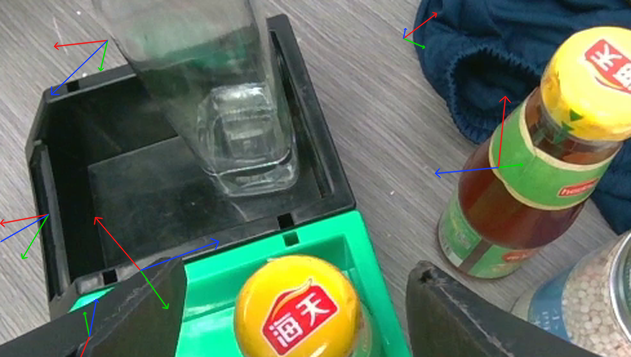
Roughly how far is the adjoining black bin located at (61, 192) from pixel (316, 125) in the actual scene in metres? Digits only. 0.161
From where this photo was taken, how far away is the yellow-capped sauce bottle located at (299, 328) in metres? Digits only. 0.137
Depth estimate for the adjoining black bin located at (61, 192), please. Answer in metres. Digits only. 0.327
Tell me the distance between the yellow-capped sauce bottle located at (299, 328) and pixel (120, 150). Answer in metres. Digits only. 0.267
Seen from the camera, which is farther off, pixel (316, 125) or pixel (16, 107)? pixel (16, 107)
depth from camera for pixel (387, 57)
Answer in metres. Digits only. 0.386
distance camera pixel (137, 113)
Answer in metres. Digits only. 0.337
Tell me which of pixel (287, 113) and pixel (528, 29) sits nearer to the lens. pixel (287, 113)
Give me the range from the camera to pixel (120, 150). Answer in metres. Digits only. 0.366
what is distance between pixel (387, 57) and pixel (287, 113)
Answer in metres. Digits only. 0.120
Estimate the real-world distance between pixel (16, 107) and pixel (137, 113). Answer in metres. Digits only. 0.121
